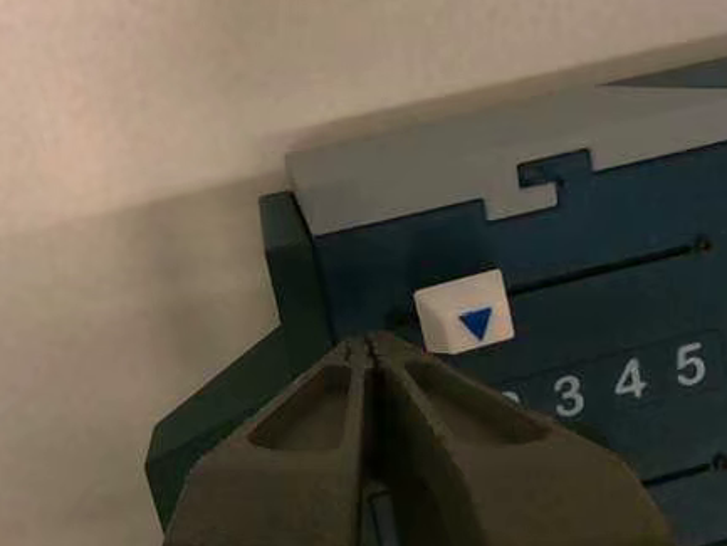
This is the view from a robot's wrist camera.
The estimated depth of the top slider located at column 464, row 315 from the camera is 148 mm.
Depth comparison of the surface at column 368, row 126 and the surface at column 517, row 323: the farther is the surface at column 368, row 126.
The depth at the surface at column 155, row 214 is 229 mm.
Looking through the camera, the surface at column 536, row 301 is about 163 mm away.
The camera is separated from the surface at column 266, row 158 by 230 mm.
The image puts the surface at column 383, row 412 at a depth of 125 mm.
